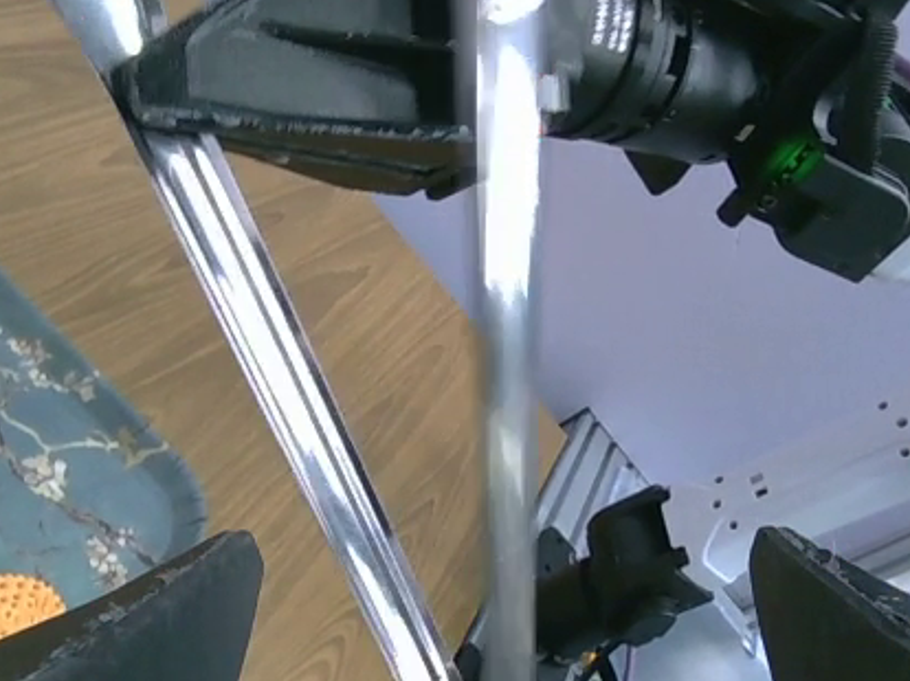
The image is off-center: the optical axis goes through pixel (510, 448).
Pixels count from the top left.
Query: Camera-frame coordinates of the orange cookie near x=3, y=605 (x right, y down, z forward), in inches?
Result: (-8.6, 2.7, 14.4)
